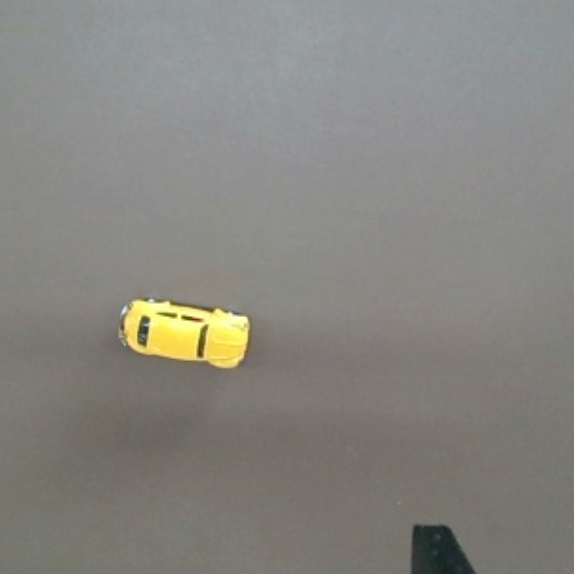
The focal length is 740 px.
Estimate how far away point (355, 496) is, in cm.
66.9
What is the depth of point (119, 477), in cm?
67.0
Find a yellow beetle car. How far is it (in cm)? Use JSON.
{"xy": [155, 328], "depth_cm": 61.3}
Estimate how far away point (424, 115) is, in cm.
62.0
